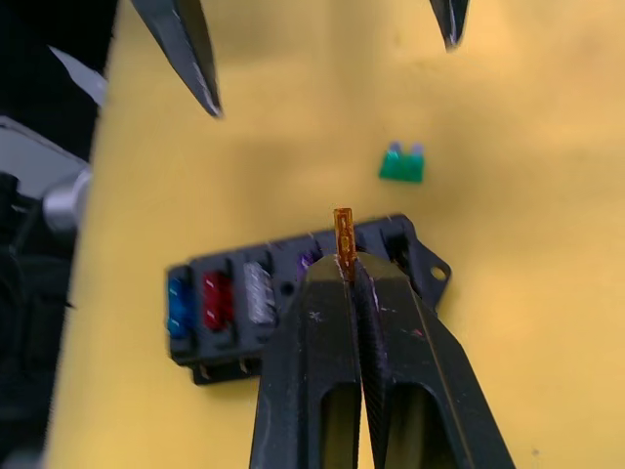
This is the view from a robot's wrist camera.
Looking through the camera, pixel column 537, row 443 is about 121 mm away.
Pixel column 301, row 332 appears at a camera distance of 66 mm.
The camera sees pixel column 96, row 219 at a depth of 188 mm.
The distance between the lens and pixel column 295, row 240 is 141 mm.
